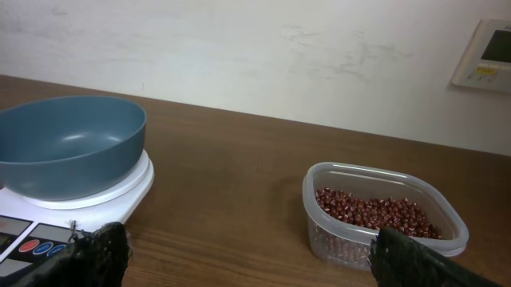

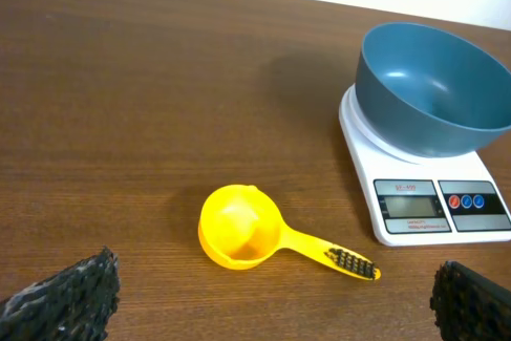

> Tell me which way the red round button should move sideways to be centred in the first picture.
right
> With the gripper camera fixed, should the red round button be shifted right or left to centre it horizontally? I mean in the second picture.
left
